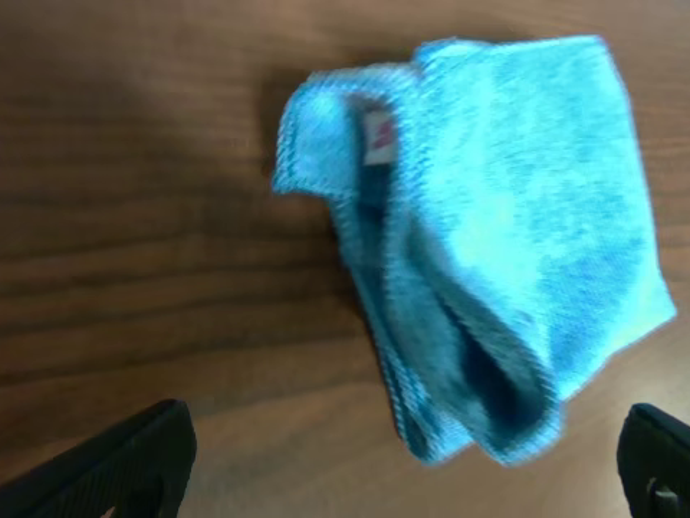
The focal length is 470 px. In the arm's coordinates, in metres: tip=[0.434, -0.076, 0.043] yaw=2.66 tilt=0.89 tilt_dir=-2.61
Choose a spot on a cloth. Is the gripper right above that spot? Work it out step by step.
Cloth: pixel (463, 150)
Spot straight below the gripper: (296, 410)
Gap right in the image ≈ 0.028 m
Gap up in the image ≈ 0.074 m
Image right, in the arm's axes = (cos(yaw), sin(yaw)) = (cos(2.66), sin(2.66)) = (-0.886, 0.463)
Image up, in the arm's axes = (-sin(yaw), cos(yaw)) = (-0.463, -0.886)
Move = gap right × image right + gap up × image up = 0.028 × (-0.886, 0.463) + 0.074 × (-0.463, -0.886) = (-0.059, -0.053) m
Goal = tip + move = (0.434, -0.076) + (-0.059, -0.053) = (0.375, -0.129) m
Length of the move = √((-0.059)² + (-0.053)²) = 0.079 m
Lined up (within 0.02 m)? 0.079 ≥ 0.02, so no
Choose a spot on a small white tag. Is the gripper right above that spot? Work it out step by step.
Small white tag: pixel (377, 120)
Spot straight below the gripper: (296, 410)
Gap right in the image ≈ 0.006 m
Gap up in the image ≈ 0.082 m
Image right, in the arm's axes = (cos(yaw), sin(yaw)) = (cos(2.66), sin(2.66)) = (-0.886, 0.463)
Image up, in the arm's axes = (-sin(yaw), cos(yaw)) = (-0.463, -0.886)
Move = gap right × image right + gap up × image up = 0.006 × (-0.886, 0.463) + 0.082 × (-0.463, -0.886) = (-0.043, -0.070) m
Goal = tip + move = (0.434, -0.076) + (-0.043, -0.070) = (0.391, -0.146) m
Length of the move = √((-0.043)² + (-0.070)²) = 0.082 m
Lined up (within 0.02 m)? 0.082 ≥ 0.02, so no
